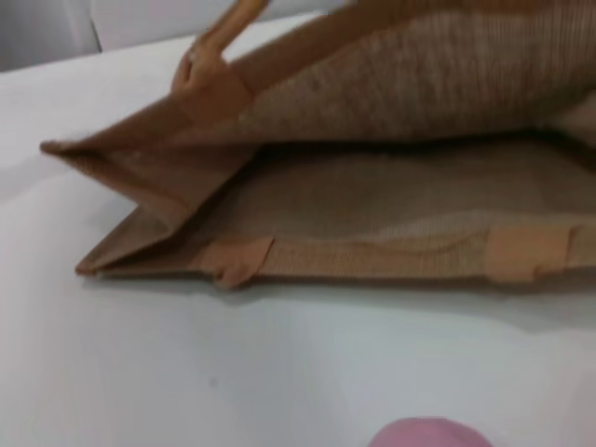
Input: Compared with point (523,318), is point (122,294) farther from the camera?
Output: yes
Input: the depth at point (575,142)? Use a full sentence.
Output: By my estimate, point (575,142) is 13.7 inches from the camera.
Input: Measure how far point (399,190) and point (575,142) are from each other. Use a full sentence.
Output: A string stretched from point (399,190) to point (575,142) would measure 4.4 inches.
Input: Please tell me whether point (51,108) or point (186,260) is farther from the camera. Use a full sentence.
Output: Ranking point (51,108) and point (186,260) by depth, the farther comes out as point (51,108).
